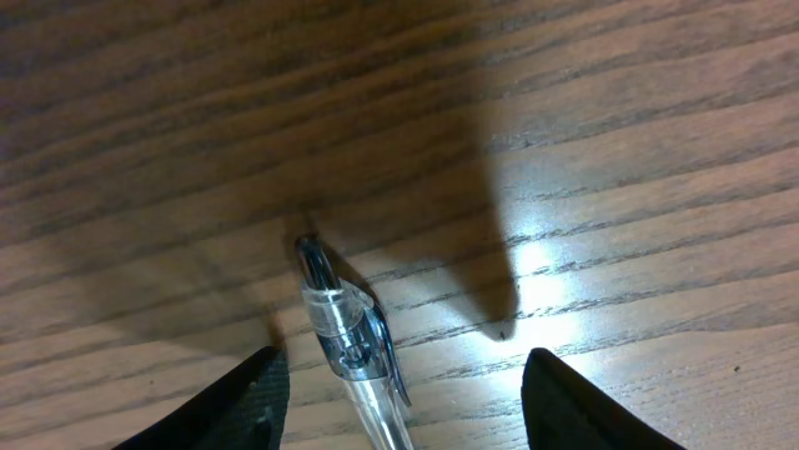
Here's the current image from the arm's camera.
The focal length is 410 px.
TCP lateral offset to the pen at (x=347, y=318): left by 0.011 m
